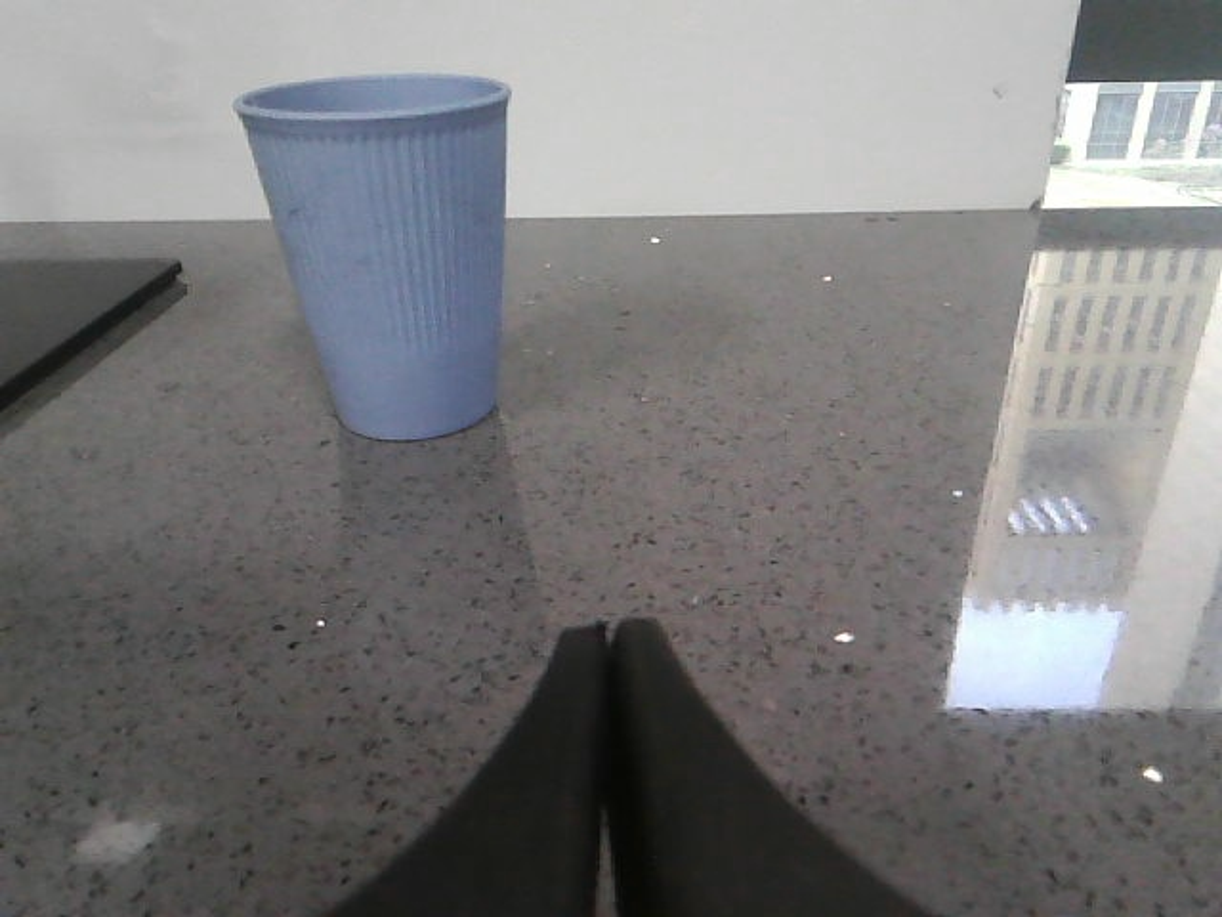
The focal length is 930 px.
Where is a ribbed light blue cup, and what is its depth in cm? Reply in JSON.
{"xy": [379, 167], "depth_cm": 25.8}
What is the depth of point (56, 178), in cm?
56.1
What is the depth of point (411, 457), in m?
0.304
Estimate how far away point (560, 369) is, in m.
0.366
